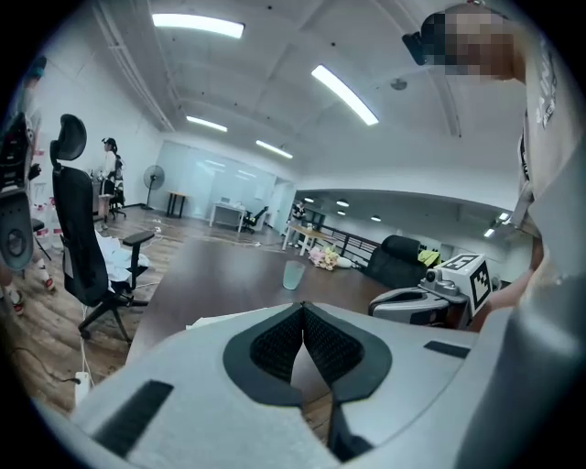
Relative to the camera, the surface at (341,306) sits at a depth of 498 millimeters.
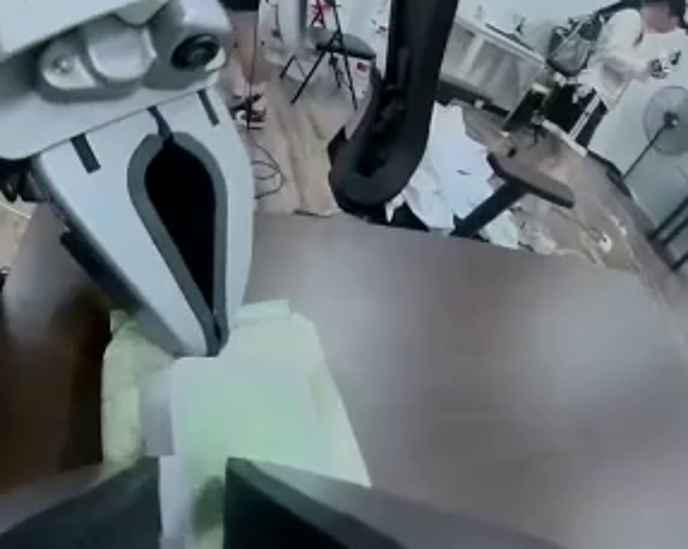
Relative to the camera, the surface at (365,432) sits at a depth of 221 millimeters.
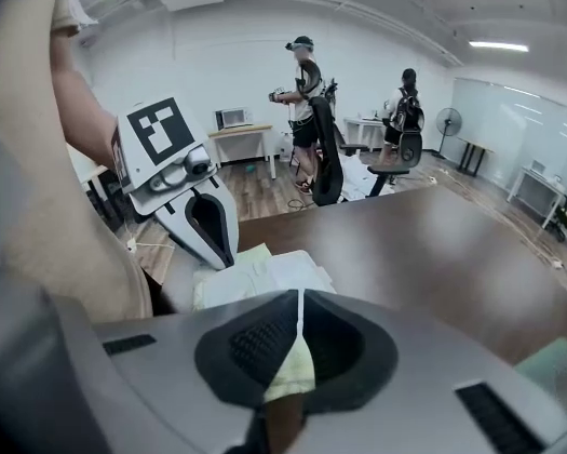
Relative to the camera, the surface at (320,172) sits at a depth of 1000 millimeters.
